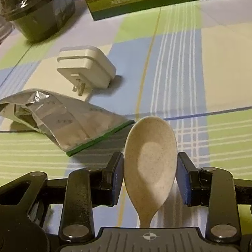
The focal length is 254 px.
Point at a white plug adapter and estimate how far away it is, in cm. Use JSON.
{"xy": [86, 66], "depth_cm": 28.1}
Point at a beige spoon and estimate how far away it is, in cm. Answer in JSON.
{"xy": [150, 161], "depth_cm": 13.9}
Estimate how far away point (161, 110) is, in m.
0.272
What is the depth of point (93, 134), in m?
0.229
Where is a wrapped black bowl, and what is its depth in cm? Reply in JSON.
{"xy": [35, 6], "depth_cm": 43.5}
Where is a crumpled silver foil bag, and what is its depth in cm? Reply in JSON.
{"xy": [62, 120], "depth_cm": 22.7}
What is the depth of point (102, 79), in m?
0.308
